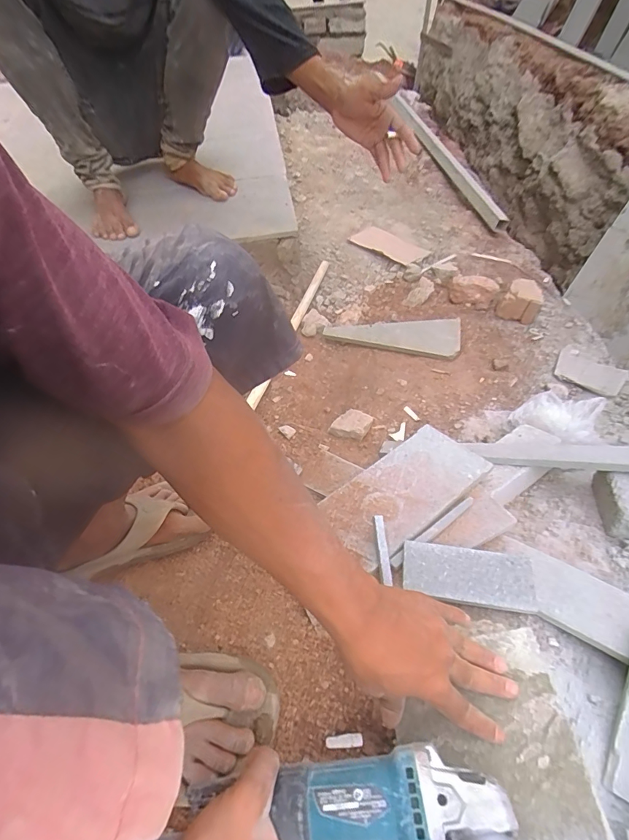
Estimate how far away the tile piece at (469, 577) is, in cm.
50.4
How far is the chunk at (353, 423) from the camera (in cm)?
75.9
